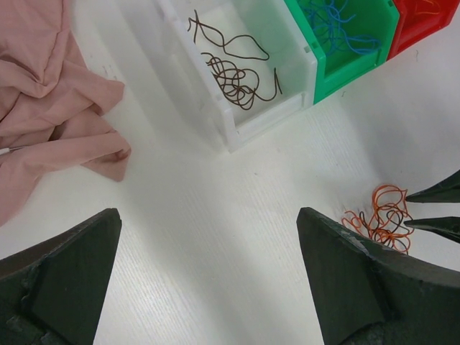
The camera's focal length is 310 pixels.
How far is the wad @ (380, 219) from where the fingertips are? 36 centimetres
